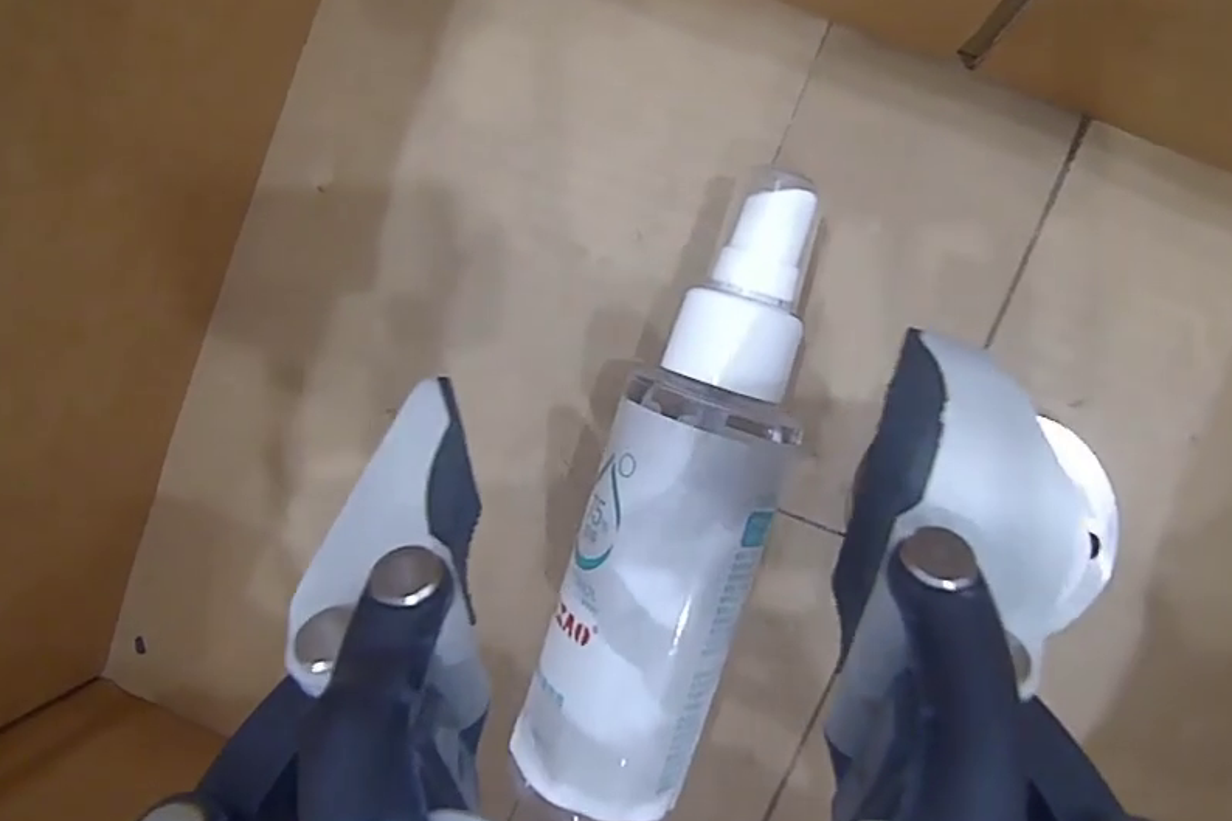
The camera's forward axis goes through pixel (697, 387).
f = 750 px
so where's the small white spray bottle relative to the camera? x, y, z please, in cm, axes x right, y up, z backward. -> (0.4, -0.9, -14.1)
